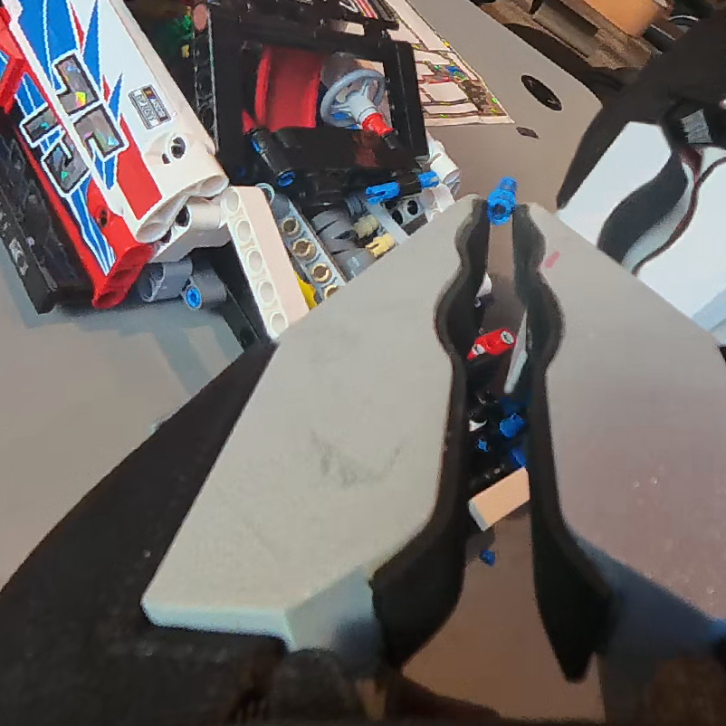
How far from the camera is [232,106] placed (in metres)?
0.181

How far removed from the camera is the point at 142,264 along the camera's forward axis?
0.621 ft

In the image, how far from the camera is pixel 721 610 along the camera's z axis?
62 mm

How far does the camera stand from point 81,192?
0.618 feet

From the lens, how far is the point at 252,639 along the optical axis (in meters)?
0.069

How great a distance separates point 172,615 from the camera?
0.236 feet

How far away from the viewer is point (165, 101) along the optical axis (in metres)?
0.178

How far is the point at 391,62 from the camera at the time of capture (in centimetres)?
22.0
